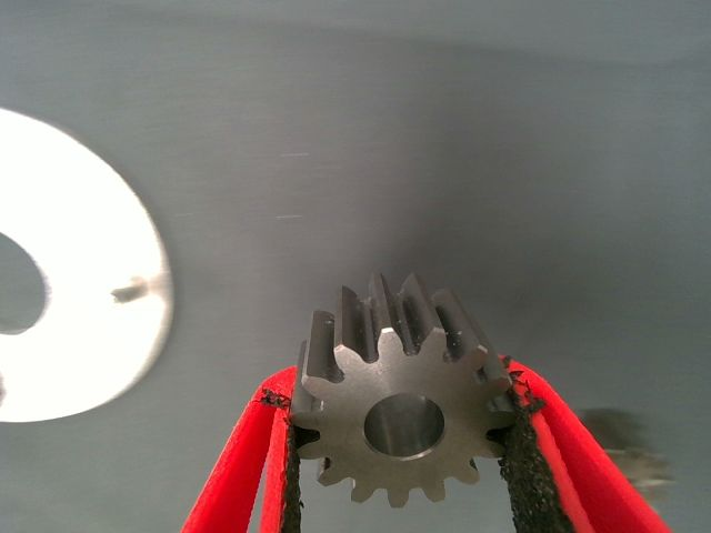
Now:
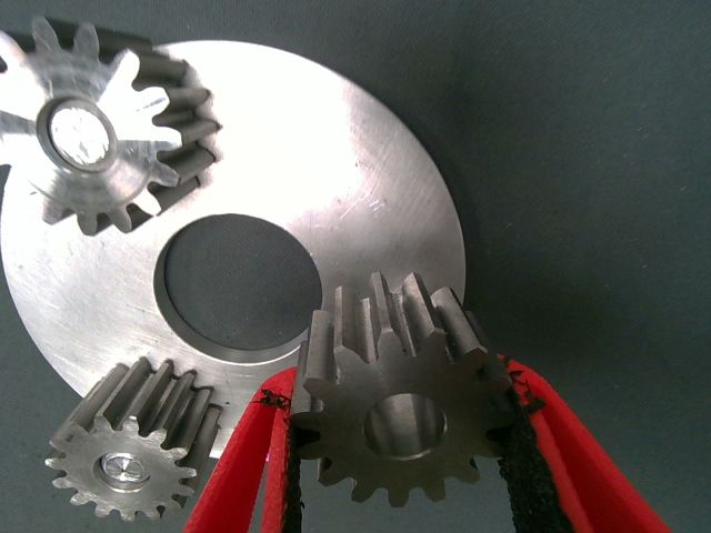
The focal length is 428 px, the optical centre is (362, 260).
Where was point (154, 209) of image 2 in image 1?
out of view
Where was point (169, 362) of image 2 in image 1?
out of view
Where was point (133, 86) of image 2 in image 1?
out of view
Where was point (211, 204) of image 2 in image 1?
out of view
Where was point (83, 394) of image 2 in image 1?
out of view
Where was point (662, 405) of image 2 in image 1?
hidden
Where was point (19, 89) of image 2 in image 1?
out of view
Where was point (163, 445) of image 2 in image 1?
out of view
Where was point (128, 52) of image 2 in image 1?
out of view
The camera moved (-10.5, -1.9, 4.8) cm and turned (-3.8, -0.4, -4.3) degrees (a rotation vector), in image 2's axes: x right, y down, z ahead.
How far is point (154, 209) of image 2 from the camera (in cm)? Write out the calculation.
Match in image 1: out of view, so can't triangulate
Depth ≈ 9.5 cm
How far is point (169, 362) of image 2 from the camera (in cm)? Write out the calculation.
Match in image 1: out of view, so can't triangulate
Depth ≈ 13.8 cm
